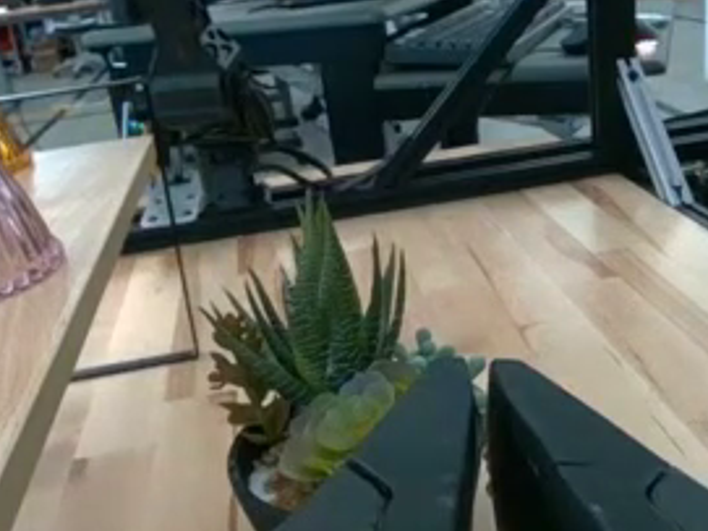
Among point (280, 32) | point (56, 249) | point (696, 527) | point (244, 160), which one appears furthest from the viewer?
point (280, 32)

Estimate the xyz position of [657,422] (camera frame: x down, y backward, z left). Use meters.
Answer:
(0.080, -0.428, -0.156)

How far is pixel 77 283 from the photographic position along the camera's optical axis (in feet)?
0.954

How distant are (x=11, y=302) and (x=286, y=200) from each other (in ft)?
1.656

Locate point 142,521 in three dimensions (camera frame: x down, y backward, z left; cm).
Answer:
(12.3, -41.4, 10.1)

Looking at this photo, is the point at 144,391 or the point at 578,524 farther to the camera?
the point at 144,391

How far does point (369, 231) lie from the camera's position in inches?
28.51

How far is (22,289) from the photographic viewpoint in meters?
0.292

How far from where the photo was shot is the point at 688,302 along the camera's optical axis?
1.761 ft

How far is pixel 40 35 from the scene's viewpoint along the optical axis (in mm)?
3671

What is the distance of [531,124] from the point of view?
89.2 cm

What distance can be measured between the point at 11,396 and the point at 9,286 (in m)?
0.078

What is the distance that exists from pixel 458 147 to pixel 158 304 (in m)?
0.377

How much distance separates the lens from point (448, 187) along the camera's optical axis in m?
0.775

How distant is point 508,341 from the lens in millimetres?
523

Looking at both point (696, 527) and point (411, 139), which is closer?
point (696, 527)

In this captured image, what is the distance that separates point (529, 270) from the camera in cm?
61.7

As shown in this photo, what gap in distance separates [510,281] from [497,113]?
34.2 centimetres

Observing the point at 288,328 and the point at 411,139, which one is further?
the point at 411,139

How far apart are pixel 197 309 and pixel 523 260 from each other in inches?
9.60

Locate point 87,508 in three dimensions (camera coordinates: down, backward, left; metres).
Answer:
(0.120, -0.429, 0.131)

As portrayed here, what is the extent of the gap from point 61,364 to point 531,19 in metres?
0.602

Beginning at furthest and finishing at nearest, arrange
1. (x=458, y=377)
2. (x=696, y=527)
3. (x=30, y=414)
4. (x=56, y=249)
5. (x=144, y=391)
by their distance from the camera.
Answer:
(x=144, y=391)
(x=56, y=249)
(x=30, y=414)
(x=458, y=377)
(x=696, y=527)
